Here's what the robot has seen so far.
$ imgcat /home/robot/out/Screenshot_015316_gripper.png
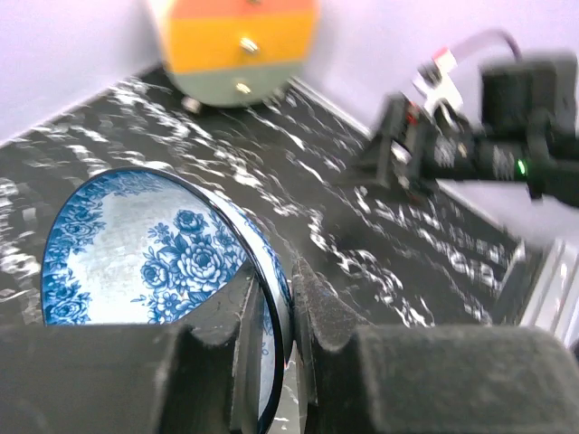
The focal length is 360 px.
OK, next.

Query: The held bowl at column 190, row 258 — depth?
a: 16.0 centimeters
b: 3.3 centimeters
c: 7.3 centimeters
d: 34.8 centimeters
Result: a
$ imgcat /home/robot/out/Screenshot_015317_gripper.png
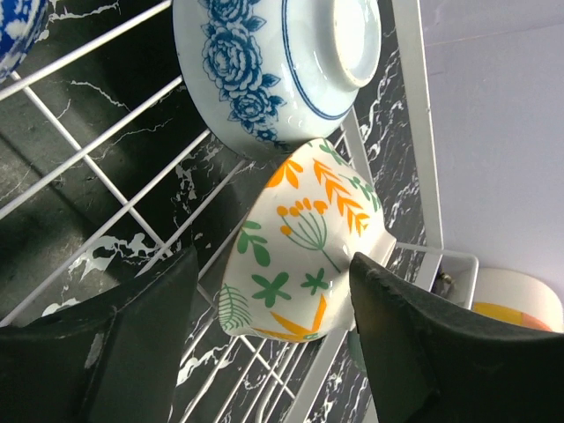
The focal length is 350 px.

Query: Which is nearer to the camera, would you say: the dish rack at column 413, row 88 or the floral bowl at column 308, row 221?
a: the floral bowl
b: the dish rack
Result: a
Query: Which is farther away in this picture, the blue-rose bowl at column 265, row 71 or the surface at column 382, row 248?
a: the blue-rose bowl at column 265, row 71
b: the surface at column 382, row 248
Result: b
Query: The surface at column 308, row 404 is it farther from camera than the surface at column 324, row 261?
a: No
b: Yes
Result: b
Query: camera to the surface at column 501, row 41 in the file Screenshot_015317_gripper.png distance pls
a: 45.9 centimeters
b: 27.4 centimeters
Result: a
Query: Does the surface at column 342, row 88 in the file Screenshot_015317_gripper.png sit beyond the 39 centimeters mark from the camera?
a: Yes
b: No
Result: b
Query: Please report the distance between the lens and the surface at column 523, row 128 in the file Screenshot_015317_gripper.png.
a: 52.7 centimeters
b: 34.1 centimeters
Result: a
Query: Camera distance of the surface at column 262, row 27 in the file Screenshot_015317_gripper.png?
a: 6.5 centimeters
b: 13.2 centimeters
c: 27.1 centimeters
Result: b
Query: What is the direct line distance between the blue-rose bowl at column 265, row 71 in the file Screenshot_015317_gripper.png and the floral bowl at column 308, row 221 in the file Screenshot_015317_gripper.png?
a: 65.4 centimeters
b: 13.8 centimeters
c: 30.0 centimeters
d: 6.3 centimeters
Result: d
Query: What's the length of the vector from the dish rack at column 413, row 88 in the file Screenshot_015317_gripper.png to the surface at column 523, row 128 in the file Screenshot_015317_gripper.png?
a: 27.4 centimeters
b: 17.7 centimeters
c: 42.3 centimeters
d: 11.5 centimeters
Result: c
